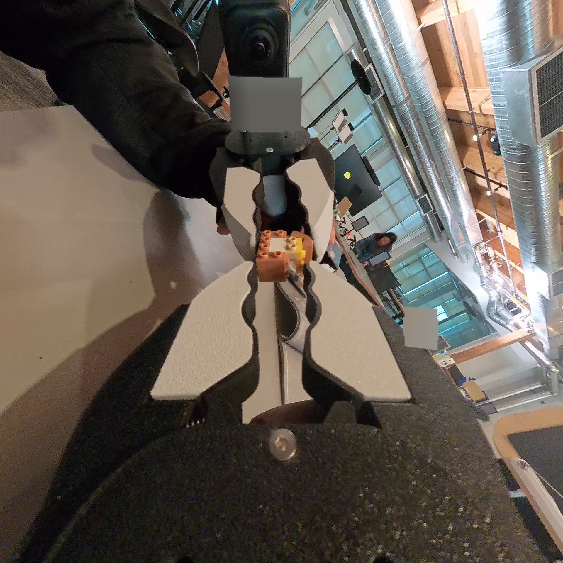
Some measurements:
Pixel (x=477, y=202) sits 4.827m from the camera.
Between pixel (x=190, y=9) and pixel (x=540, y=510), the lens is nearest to pixel (x=540, y=510).
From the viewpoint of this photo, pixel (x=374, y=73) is 4.372m away.
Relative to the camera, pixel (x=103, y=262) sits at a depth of 0.177m.
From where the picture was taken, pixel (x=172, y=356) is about 0.072m away.
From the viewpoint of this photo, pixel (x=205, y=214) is 0.337m away.
